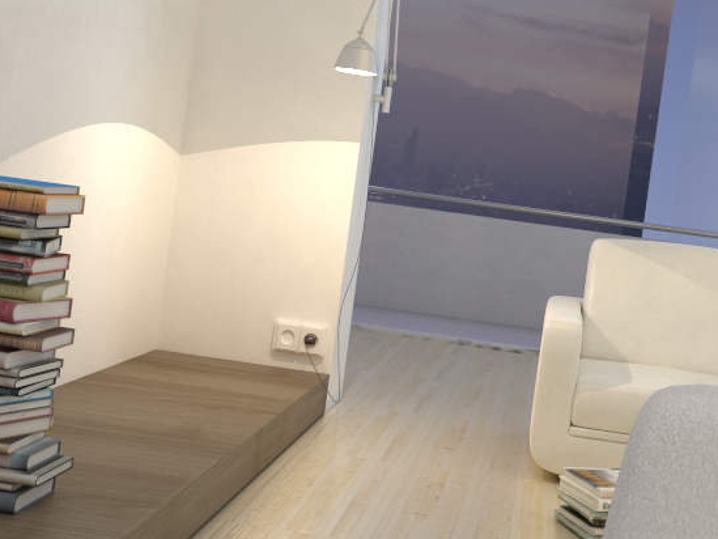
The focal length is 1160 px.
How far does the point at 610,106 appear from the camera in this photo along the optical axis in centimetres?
1354

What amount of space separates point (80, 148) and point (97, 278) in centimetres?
51

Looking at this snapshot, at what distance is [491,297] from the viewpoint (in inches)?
324

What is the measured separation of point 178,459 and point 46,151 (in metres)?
1.03

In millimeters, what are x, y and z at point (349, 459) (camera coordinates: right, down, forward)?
(-27, 645, 3999)

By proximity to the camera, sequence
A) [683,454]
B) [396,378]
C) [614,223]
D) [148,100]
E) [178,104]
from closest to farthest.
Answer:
[683,454]
[148,100]
[178,104]
[396,378]
[614,223]

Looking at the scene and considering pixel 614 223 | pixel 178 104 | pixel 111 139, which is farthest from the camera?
pixel 614 223

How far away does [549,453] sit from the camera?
3.96 metres

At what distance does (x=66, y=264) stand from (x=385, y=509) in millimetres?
1276

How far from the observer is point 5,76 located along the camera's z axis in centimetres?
321

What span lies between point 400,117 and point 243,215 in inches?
299

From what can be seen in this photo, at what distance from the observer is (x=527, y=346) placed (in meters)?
7.20

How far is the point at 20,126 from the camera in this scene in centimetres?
333

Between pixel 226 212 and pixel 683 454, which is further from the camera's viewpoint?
pixel 226 212

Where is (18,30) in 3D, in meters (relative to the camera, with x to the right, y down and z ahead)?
(-0.92, -0.65, 3.24)

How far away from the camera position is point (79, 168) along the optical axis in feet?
12.4

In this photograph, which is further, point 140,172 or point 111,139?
point 140,172

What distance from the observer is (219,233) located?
15.4ft

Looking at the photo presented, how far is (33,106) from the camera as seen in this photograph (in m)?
3.39

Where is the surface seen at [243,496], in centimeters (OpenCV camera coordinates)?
(-33, 65, 344)

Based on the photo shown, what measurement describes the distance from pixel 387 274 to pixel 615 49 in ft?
21.1

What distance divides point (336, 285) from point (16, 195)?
7.31 feet

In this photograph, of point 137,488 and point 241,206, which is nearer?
point 137,488
